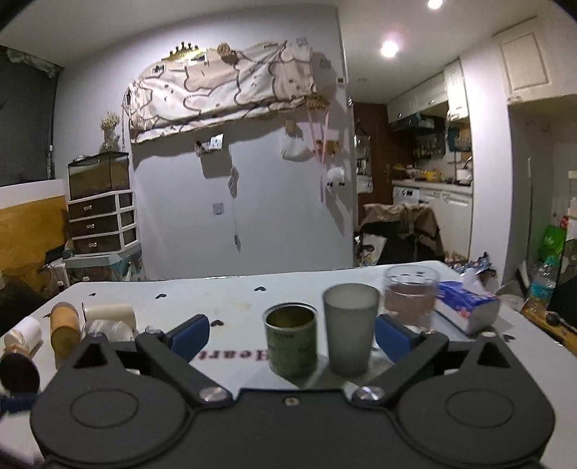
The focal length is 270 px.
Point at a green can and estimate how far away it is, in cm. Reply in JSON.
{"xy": [291, 339], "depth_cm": 31.6}
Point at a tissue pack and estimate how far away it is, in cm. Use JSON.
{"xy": [465, 303], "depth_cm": 36.4}
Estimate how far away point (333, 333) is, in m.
0.317
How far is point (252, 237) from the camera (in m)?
1.300
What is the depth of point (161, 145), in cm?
114.9
